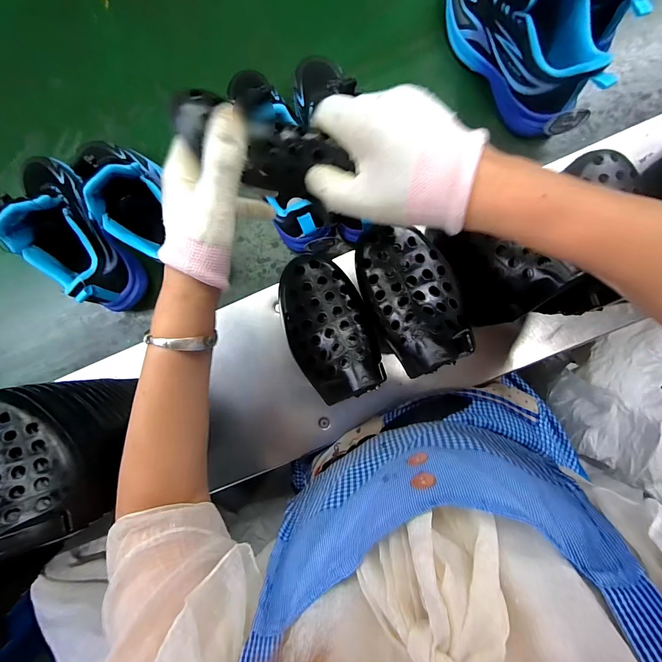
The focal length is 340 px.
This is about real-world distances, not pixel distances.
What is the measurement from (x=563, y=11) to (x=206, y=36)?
50.1 cm

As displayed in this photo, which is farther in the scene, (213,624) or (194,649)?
(213,624)

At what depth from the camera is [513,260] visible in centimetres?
34.9

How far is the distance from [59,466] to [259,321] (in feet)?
0.894

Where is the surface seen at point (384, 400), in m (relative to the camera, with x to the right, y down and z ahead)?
(0.075, 0.097, 0.479)

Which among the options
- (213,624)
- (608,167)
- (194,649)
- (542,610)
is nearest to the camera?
(542,610)

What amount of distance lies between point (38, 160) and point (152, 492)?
50.4 cm

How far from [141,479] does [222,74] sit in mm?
578

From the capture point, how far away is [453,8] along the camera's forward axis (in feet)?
1.542

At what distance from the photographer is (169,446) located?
292mm

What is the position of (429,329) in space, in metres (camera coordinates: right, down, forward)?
(0.083, -0.002, 0.289)

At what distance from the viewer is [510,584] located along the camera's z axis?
181 mm

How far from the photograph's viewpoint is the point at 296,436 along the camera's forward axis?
501 millimetres

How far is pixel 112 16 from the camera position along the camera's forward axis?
0.537 metres

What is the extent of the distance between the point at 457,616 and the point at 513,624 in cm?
3.7

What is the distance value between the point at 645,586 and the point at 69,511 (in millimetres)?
406

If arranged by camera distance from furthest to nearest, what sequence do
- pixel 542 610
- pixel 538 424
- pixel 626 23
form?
pixel 626 23, pixel 538 424, pixel 542 610

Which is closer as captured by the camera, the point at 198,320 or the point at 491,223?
the point at 491,223

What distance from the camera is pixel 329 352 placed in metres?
0.324

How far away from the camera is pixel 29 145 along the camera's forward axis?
0.548 metres

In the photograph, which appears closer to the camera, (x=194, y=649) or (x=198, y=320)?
(x=194, y=649)

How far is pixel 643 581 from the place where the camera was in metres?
0.167

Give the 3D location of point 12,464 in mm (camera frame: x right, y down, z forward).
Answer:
(-277, 116, 300)
